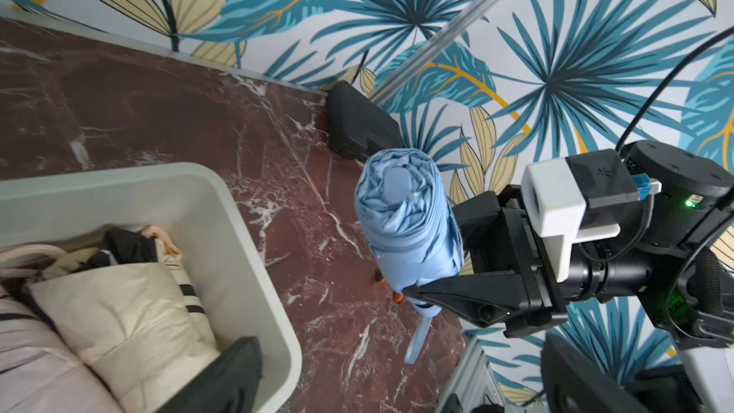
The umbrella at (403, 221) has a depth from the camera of 14.2 cm.
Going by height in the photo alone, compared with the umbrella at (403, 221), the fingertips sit lower.
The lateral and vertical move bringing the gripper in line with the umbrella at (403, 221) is 0.3 cm right and 0.8 cm up.
